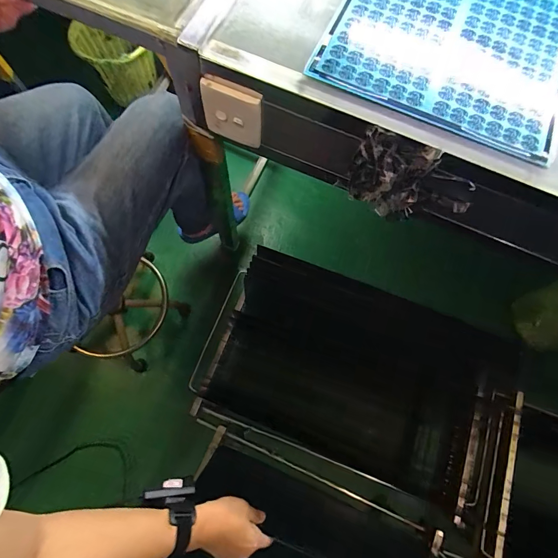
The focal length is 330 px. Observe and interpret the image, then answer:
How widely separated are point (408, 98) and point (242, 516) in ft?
1.940

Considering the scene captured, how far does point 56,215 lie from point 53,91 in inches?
12.00

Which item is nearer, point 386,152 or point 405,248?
point 386,152

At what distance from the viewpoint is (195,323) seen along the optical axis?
1.121m

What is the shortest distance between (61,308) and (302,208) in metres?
0.911

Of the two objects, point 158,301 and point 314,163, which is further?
point 158,301

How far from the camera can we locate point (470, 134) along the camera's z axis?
0.393 metres

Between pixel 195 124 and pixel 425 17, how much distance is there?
13.96 inches

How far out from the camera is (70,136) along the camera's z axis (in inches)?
23.92

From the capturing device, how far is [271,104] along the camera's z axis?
0.439 metres

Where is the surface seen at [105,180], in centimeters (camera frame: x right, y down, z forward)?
(-25.2, -14.4, 48.7)

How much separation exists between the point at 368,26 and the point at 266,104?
476 millimetres

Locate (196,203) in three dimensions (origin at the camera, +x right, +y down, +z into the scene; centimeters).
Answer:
(-19.6, -17.9, 79.6)

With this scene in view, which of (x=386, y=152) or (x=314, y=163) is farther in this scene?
(x=314, y=163)

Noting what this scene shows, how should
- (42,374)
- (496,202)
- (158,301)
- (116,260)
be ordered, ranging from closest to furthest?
(496,202) → (116,260) → (158,301) → (42,374)

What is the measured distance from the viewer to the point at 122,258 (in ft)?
1.619

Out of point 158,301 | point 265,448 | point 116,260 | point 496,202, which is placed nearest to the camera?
point 496,202

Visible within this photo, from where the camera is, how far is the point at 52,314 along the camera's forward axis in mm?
406

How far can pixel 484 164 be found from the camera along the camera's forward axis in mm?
390

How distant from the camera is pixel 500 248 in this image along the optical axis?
104.1cm

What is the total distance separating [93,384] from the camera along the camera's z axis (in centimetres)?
115.2

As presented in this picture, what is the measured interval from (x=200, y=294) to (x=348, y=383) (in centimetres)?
55.8

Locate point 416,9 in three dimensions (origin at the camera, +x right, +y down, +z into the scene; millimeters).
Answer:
(181, -353, 438)
